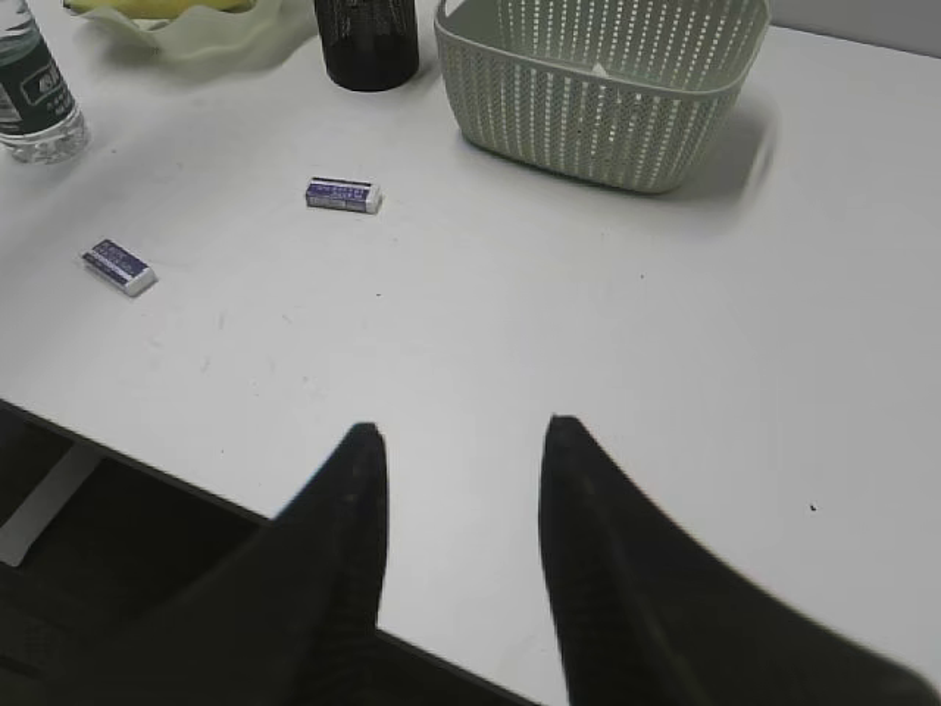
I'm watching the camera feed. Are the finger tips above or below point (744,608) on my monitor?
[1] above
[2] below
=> [1] above
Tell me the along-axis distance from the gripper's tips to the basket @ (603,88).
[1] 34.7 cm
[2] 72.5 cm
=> [1] 34.7 cm
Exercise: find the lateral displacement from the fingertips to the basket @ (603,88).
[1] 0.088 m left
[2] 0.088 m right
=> [2] 0.088 m right
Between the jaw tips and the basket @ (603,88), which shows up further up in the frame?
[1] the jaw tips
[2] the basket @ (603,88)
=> [2] the basket @ (603,88)
